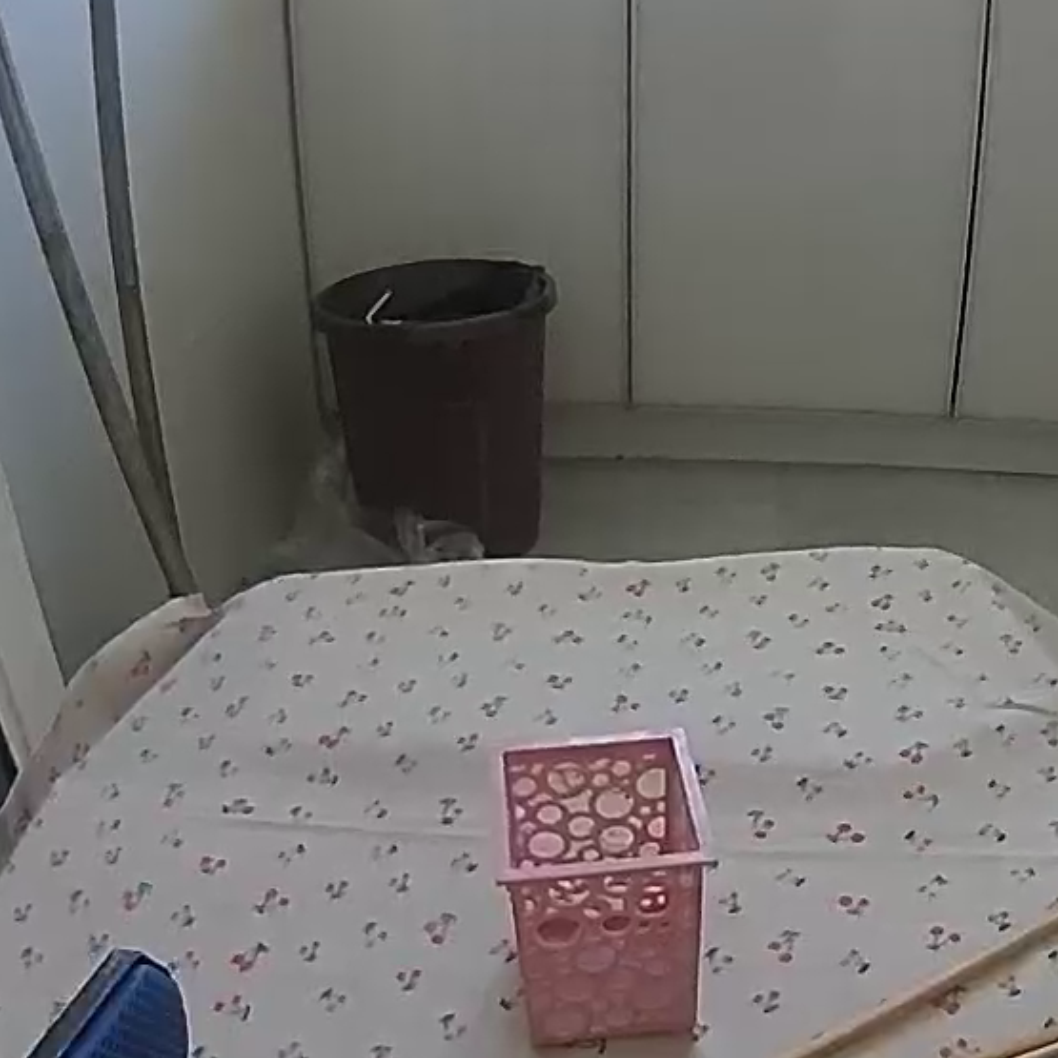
Query: Could a hand that only just wraps around the pink lattice basket at pixel 609,826 manage to wrap around the dark waste bin at pixel 429,344?
Result: no
Query: At the same distance, could all of the dark waste bin at pixel 429,344 be captured in a frame sized to just contain the pink lattice basket at pixel 609,826?
Result: no
